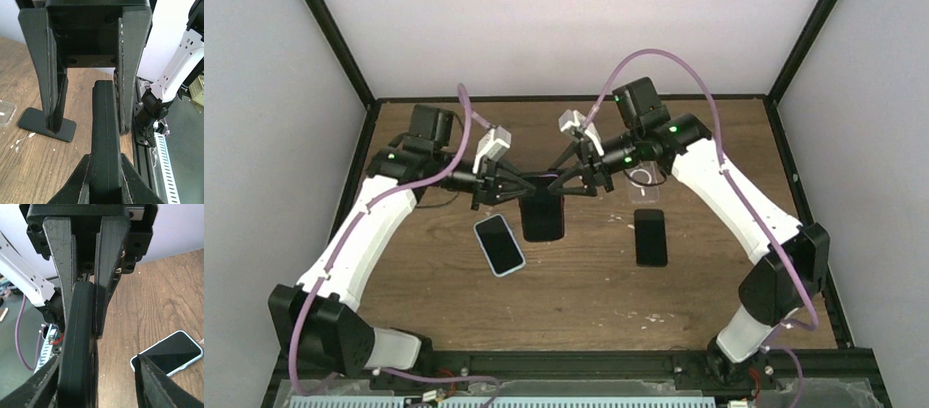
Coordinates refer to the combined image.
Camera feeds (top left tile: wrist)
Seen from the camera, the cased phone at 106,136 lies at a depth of 3 in.
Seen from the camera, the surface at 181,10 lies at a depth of 25 in.
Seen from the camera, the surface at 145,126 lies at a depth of 22 in.
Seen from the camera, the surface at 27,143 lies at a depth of 16 in.
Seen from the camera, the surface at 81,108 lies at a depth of 22 in.
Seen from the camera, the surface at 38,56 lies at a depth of 4 in.
